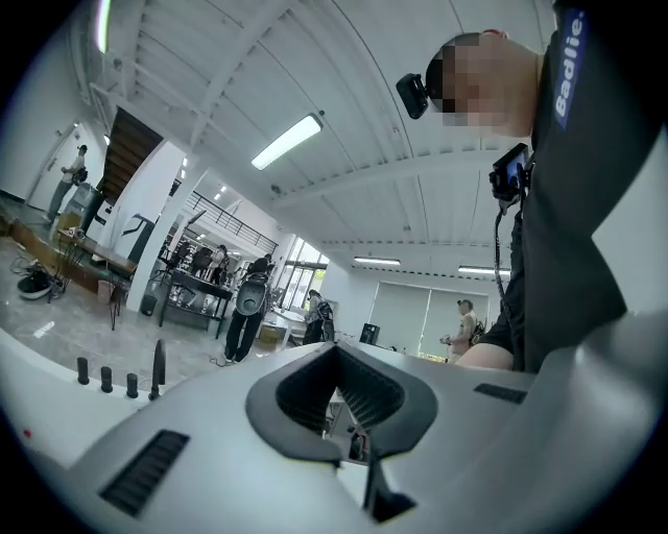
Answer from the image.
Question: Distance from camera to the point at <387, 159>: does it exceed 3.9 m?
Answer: No.

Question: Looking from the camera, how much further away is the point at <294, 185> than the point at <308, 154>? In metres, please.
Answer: 0.68

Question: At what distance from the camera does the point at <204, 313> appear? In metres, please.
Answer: 2.11

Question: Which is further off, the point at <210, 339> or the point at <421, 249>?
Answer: point at <421, 249>

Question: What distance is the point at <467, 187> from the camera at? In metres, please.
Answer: 1.46

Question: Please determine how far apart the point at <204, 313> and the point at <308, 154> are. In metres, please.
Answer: 2.93

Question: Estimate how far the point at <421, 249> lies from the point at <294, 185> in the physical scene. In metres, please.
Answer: 2.74

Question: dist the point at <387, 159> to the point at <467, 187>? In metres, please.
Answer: 1.04

